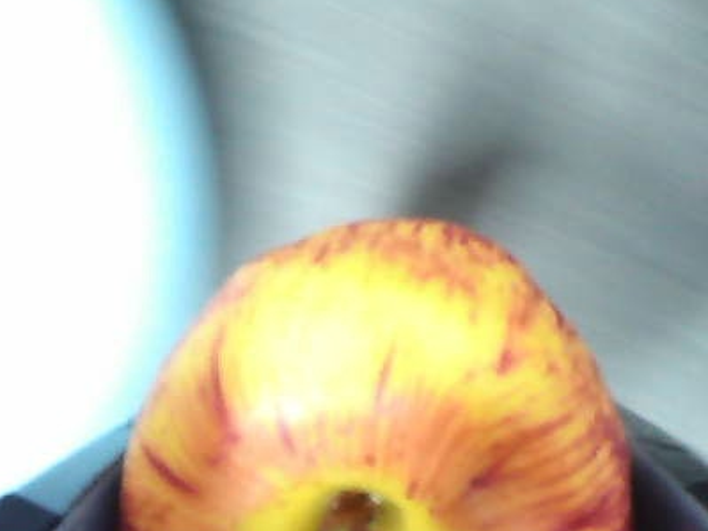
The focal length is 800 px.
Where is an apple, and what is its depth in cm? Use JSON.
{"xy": [378, 441], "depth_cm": 8.4}
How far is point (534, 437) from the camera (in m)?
0.086
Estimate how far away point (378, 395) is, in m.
0.084
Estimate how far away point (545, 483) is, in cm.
8.6
